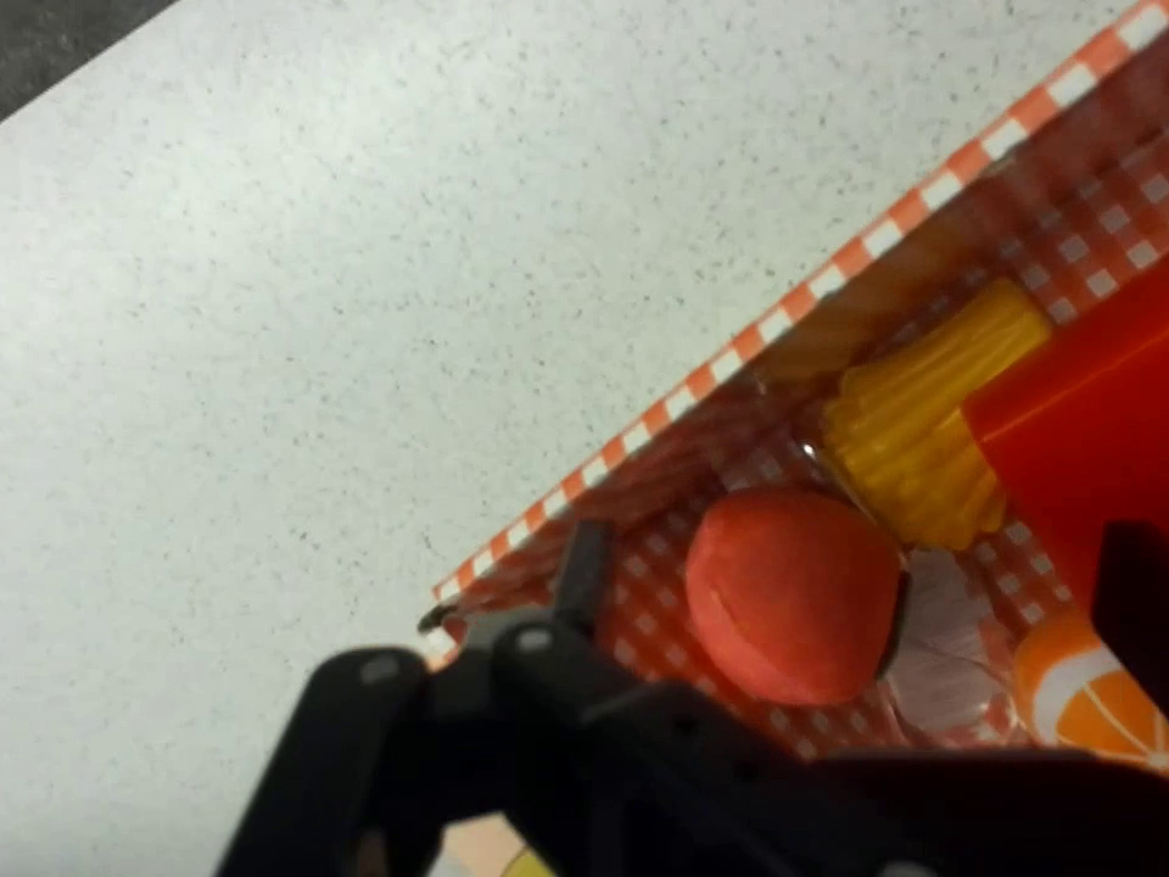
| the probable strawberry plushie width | 48 mm |
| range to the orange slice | 203 mm |
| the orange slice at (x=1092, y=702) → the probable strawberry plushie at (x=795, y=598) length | 75 mm |
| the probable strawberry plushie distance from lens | 191 mm |
